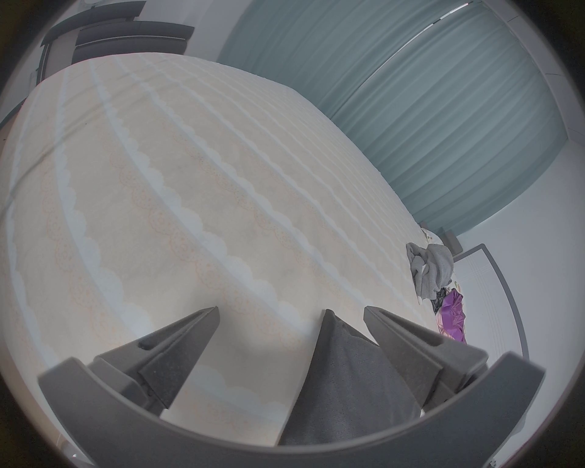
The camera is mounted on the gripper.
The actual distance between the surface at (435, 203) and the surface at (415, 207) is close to 200 mm.
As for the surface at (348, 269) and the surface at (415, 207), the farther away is the surface at (415, 207).
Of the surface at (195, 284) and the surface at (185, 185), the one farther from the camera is the surface at (185, 185).
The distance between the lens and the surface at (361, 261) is 238 mm.
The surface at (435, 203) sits 1137 mm from the camera.
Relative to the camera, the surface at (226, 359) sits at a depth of 84 mm.
